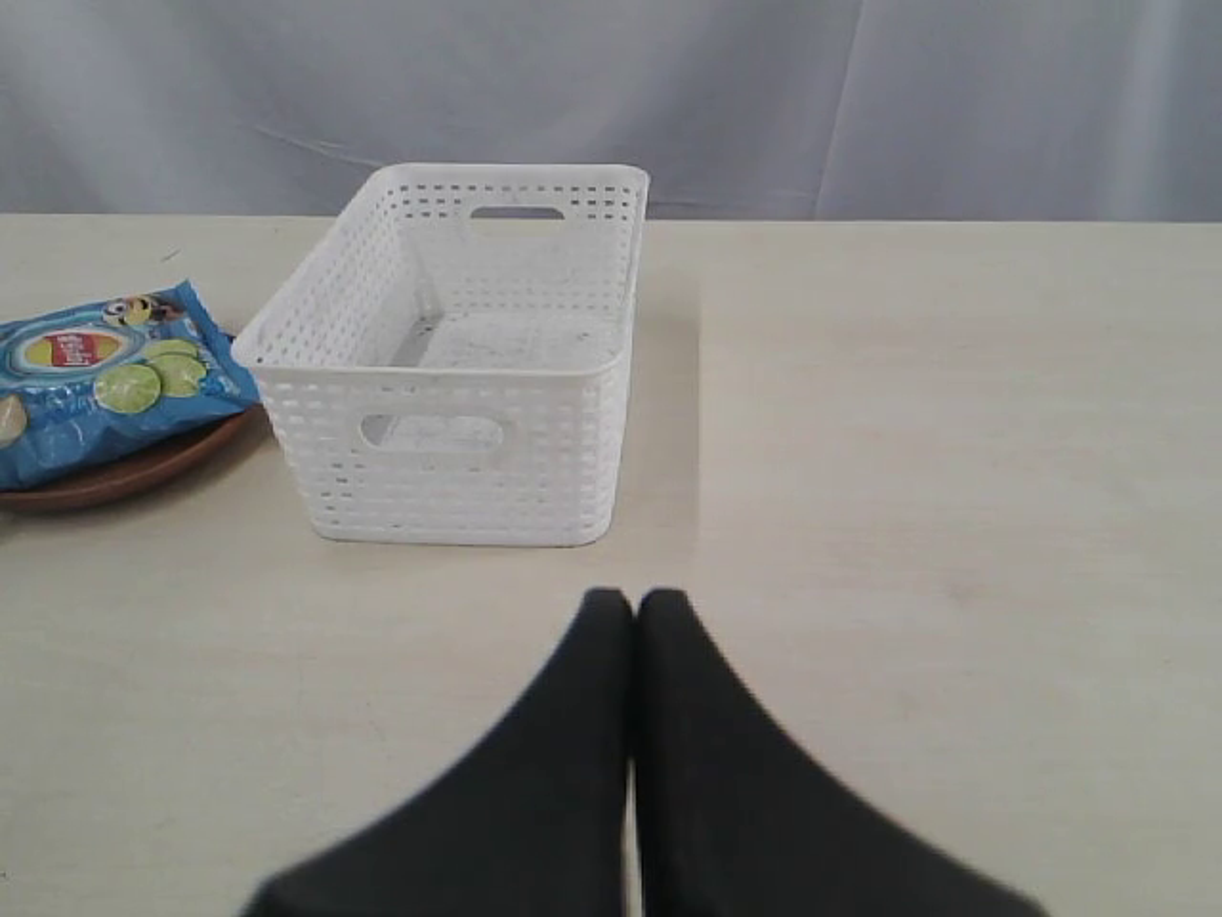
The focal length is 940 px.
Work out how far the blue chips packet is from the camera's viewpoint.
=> ~43 cm
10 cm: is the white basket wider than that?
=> Yep
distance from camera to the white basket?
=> ~49 cm
